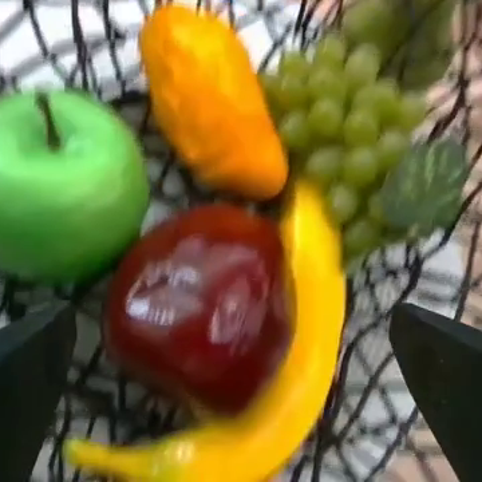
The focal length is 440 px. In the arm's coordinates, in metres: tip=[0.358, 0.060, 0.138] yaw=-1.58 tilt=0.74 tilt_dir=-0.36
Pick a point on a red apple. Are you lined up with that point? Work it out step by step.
Red apple: at (197, 328)
Going straight down, the gripper lands at: (184, 342)
Offset right in the image ~ 0.004 m
Offset up in the image ~ 0.005 m
Image right, in the arm's axes = (cos(yaw), sin(yaw)) = (cos(-1.58), sin(-1.58)) = (-0.009, -1.000)
Image up, in the arm's axes = (-sin(yaw), cos(yaw)) = (1.000, -0.009)
Move = offset right * image right + offset up * image up = 0.004 * (-0.009, -1.000) + 0.005 * (1.000, -0.009) = (0.005, -0.004) m
New position = tip + move = (0.358, 0.060) + (0.005, -0.004) = (0.363, 0.056) m
Length of the move = sqrt(0.005**2 + (-0.004)**2) = 0.006 m
Lined up (within 0.02 m)? 0.006 < 0.02, so yes
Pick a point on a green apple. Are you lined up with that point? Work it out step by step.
Green apple: at (46, 178)
Going straight down, the gripper lands at: (184, 342)
Offset right in the image ~ -0.051 m
Offset up in the image ~ 0.053 m
Image right, in the arm's axes = (cos(yaw), sin(yaw)) = (cos(-1.58), sin(-1.58)) = (-0.009, -1.000)
Image up, in the arm's axes = (-sin(yaw), cos(yaw)) = (1.000, -0.009)
Move = offset right * image right + offset up * image up = -0.051 * (-0.009, -1.000) + 0.053 * (1.000, -0.009) = (0.053, 0.051) m
New position = tip + move = (0.358, 0.060) + (0.053, 0.051) = (0.411, 0.111) m
Length of the move = sqrt(0.053**2 + 0.051**2) = 0.074 m
Lined up (within 0.02 m)? 0.074 >= 0.02, so no
